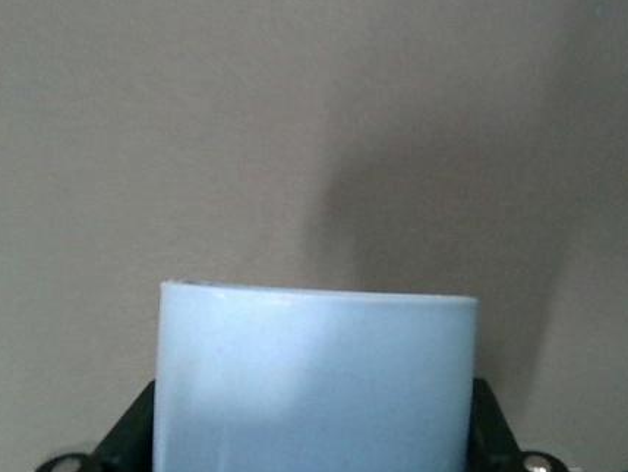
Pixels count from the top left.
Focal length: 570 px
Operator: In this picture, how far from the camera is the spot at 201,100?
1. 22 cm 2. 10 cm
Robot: 1.
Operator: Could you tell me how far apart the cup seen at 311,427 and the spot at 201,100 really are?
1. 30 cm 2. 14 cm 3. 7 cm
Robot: 2.
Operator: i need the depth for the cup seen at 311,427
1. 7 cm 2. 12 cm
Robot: 2.
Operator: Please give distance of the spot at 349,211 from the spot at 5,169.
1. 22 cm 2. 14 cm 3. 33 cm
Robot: 2.
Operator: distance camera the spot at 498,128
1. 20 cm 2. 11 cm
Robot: 1.
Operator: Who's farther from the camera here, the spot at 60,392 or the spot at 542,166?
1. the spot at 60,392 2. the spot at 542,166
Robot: 1.
